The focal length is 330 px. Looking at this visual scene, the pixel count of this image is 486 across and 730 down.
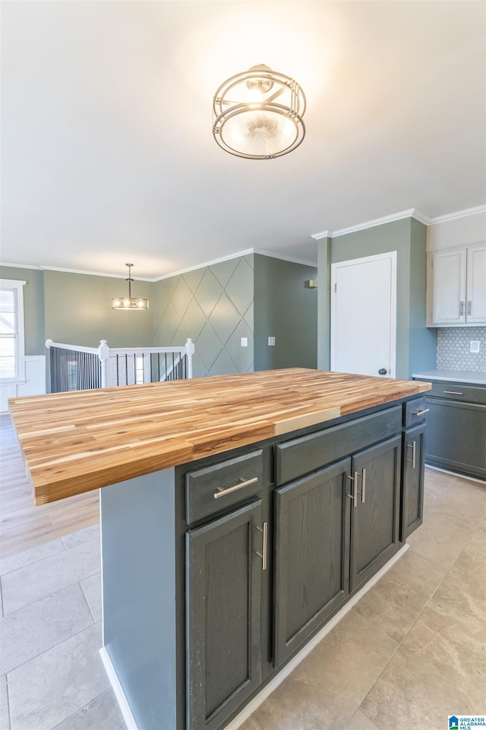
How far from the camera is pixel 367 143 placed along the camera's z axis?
6.40ft

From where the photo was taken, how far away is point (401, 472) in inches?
65.4

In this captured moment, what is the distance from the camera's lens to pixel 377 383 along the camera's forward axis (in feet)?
5.60

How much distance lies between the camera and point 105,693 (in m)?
1.17

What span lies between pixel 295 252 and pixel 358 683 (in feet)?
13.9

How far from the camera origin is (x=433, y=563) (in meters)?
1.84

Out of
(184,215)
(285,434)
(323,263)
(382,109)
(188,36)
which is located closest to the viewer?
(285,434)

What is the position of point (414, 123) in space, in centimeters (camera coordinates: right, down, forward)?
(94, -132, 177)

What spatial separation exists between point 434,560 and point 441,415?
57.0 inches

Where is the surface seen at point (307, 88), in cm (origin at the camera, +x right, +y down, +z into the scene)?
(30, -128, 151)

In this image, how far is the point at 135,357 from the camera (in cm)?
358

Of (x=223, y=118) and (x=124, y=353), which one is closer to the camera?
(x=223, y=118)

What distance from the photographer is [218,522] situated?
2.81 ft

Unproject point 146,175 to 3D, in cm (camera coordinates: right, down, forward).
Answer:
(-69, -135, 233)

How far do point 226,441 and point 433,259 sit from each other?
330 centimetres

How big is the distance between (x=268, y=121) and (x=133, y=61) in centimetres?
65

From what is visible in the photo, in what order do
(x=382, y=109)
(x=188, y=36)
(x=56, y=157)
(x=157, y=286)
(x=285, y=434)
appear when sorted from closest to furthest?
(x=285, y=434)
(x=188, y=36)
(x=382, y=109)
(x=56, y=157)
(x=157, y=286)

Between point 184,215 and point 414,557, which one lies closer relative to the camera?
point 414,557

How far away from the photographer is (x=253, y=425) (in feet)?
3.02

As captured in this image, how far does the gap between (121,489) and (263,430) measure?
535 mm

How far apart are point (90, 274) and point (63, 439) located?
5.53 m

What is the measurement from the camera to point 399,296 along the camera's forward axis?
309 centimetres

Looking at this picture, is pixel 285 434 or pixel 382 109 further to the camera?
pixel 382 109
